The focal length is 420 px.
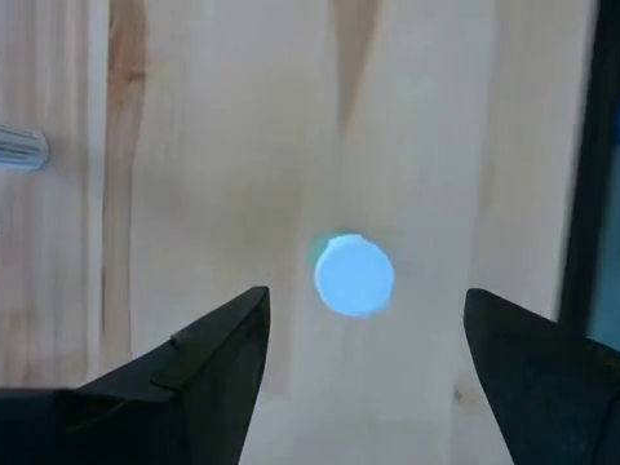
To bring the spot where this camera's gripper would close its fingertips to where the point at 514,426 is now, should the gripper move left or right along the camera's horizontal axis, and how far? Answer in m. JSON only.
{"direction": "right", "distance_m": 0.024}

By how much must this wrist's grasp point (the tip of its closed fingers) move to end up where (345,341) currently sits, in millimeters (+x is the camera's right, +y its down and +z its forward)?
(1, 36, 104)

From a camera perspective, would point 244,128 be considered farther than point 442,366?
No

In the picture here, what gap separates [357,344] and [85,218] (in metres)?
0.14

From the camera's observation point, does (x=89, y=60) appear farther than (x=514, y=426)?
Yes

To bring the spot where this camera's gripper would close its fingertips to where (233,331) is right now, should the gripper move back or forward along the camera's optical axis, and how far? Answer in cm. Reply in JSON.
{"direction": "back", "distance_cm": 3.1}

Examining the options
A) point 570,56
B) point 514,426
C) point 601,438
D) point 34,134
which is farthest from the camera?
point 570,56

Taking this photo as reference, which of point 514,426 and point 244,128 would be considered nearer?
point 514,426

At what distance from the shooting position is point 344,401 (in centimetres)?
21.6

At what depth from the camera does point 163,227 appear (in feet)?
0.66

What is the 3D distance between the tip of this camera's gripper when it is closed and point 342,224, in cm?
10.1

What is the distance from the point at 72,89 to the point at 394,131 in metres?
0.15

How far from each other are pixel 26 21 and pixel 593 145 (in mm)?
276

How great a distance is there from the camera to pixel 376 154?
204mm

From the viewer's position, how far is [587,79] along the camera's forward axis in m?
0.21

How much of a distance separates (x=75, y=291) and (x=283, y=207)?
0.10 metres

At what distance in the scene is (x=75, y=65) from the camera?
0.19 m

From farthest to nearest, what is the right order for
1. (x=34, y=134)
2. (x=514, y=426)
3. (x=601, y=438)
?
(x=34, y=134) → (x=514, y=426) → (x=601, y=438)

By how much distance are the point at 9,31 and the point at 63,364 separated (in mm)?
150

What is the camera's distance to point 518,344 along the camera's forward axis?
3.09 inches

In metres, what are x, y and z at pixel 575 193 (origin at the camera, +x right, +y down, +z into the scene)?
(0.142, -0.021, 0.214)

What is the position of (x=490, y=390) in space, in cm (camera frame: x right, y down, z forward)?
(4.0, 3.5, 9.0)

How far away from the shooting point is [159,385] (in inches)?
2.32

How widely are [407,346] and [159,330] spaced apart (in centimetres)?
12.4

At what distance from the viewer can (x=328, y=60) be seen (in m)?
0.20

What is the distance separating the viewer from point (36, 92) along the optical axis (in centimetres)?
19.0

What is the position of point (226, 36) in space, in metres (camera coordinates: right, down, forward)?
(-0.038, -0.089, 0.193)
